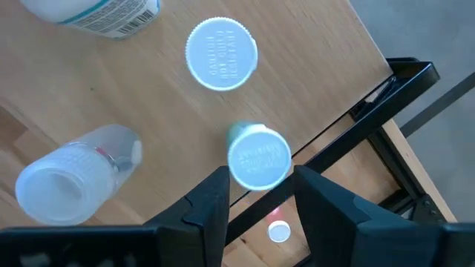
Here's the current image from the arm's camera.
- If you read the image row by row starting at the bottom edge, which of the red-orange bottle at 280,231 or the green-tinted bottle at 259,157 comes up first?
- the red-orange bottle
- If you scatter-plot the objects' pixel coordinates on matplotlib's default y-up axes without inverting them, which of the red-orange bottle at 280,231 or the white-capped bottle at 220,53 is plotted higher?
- the red-orange bottle
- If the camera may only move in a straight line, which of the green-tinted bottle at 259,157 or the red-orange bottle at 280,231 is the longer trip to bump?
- the red-orange bottle
